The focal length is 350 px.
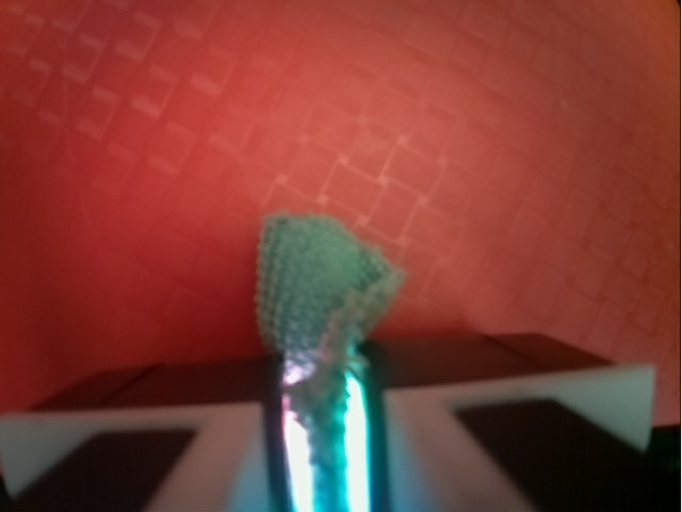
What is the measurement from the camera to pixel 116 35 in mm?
71

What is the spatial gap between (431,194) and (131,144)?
2.56 inches

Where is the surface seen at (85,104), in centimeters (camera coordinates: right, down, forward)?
(-5.1, -3.4, 7.1)

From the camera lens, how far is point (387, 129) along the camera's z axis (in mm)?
76

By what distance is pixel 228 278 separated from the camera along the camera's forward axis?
0.244 feet

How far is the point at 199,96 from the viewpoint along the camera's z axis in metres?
0.073

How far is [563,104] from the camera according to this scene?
78 mm

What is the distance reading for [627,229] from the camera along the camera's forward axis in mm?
81

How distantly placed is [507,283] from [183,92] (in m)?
0.083

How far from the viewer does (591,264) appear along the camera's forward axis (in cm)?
8.0

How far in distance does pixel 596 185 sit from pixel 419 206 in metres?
0.045

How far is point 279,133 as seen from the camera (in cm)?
7.4

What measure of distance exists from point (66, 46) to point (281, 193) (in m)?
0.058

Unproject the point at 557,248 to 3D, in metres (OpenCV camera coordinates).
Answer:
(0.055, -0.003, 0.080)

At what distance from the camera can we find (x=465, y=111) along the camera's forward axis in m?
0.077

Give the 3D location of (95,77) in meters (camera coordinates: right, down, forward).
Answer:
(-0.049, -0.039, 0.071)

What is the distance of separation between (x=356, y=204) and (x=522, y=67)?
0.051 m
